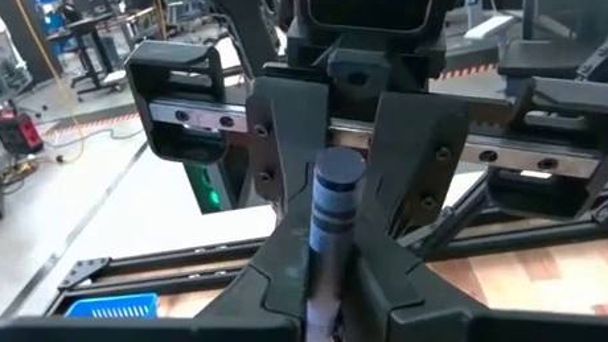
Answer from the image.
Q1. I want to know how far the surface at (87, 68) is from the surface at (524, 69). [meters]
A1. 4.68 metres

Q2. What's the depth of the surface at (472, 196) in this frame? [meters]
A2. 0.49 metres

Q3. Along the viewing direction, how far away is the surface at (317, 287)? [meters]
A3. 0.09 metres

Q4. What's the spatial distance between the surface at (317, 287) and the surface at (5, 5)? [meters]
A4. 5.42 metres

